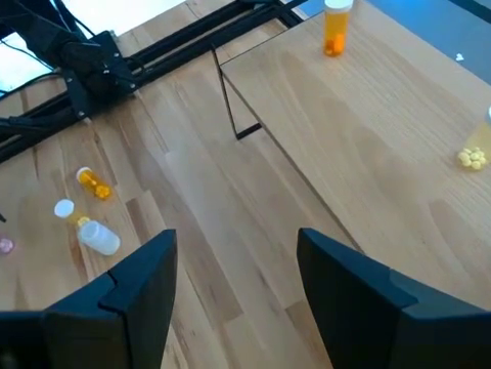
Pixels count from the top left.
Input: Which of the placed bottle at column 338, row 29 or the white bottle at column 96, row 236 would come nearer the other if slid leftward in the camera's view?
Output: The placed bottle.
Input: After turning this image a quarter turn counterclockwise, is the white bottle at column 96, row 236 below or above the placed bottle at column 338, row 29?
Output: Below.
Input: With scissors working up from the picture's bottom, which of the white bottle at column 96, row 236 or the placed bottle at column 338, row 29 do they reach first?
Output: The white bottle.
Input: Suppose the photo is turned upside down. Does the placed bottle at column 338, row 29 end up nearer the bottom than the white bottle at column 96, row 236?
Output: Yes.
